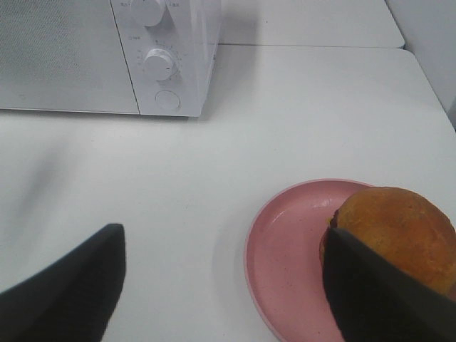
Aim at the pink plate at pixel (288, 252) image vertical direction ... down
sideways and up-down TCP shift to the microwave at pixel (72, 64) (centimetres) ... left: 19.7 / up: 1.9
the pink plate at pixel (288, 252) L-R distance from jaws (centimetres) ... right: 6.7
gripper advance to level with the pink plate at pixel (288, 252) (centimetres) ... 20.9
